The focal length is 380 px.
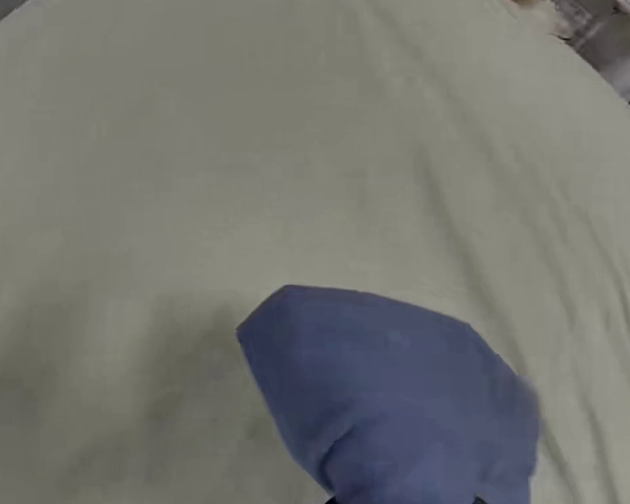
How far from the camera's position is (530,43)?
1.874ft

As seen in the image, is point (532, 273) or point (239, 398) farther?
point (532, 273)

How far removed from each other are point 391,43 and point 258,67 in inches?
6.53

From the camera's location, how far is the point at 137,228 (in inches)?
8.52

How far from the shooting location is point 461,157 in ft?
1.076

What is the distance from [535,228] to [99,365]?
36.3 cm

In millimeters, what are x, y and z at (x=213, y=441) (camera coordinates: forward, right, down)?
(176, -57, 93)

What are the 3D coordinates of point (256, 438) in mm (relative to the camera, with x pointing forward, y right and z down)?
(183, -34, 95)

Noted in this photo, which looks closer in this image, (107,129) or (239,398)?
(239,398)

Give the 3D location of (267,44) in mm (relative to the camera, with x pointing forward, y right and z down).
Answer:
(323, -51, -191)

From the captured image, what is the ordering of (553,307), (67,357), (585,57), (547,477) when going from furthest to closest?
(585,57)
(553,307)
(547,477)
(67,357)

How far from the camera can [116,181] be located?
0.743 ft

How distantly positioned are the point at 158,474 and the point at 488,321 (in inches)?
9.41

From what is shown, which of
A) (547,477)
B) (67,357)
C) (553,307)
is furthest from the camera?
(553,307)

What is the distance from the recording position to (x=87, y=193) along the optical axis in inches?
8.56

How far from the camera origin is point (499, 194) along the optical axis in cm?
32.2

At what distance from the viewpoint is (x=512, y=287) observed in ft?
0.912

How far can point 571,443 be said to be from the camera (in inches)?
9.00

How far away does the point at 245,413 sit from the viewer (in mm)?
187

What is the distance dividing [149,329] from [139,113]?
6.25 inches

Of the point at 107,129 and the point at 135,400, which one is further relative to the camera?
the point at 107,129

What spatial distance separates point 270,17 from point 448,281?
1.014 ft

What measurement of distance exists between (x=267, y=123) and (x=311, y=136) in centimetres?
3.4
